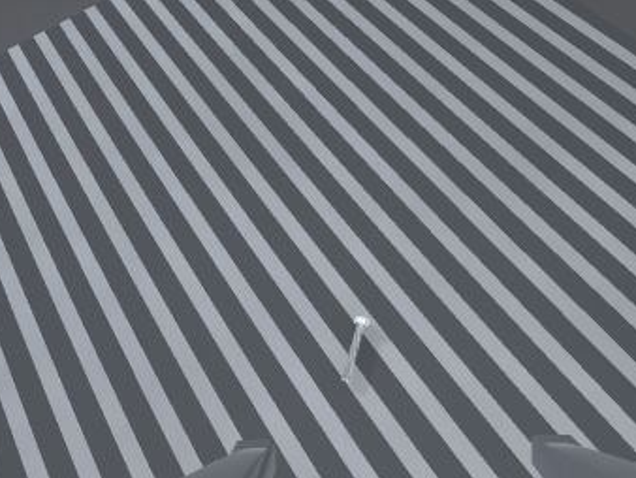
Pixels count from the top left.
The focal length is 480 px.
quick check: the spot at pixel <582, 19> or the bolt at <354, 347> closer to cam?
the bolt at <354, 347>
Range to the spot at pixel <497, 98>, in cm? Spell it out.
twenty-eight centimetres
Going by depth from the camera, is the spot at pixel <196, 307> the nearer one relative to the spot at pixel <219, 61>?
yes
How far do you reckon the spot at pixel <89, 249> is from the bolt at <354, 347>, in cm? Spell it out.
sixteen centimetres
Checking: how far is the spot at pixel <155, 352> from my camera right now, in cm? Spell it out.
twenty-four centimetres
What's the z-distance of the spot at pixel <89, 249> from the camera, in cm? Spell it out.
twenty-seven centimetres
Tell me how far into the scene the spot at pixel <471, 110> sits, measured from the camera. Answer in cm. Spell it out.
twenty-eight centimetres
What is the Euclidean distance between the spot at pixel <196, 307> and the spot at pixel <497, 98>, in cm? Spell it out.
twenty-one centimetres
